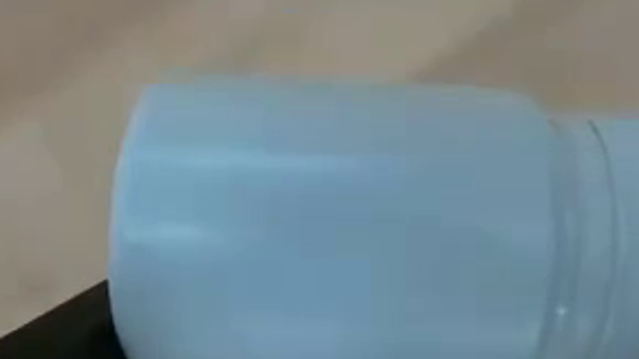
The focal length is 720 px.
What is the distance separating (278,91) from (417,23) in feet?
0.27

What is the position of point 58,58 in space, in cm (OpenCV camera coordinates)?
(-6.1, -2.9, 16.9)

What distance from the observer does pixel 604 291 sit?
0.08 m

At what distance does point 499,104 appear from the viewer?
0.290ft

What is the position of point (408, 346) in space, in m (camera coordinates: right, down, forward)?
(0.010, 0.019, 0.083)

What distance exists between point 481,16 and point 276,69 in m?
0.05

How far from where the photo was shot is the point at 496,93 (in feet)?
0.30

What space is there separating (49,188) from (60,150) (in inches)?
0.41

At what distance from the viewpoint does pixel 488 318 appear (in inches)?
3.17

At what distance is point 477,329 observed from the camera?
0.08 metres

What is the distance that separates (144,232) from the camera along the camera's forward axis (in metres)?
0.08

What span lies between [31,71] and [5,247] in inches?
1.85

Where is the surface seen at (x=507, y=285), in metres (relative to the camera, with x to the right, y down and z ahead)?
(0.021, 0.012, 0.079)

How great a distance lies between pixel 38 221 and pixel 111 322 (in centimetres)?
10.7

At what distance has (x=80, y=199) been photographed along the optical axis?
179mm

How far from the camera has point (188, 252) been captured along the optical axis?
8.0 centimetres

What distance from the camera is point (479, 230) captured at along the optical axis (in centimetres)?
7.9

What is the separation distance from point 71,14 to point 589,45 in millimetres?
119
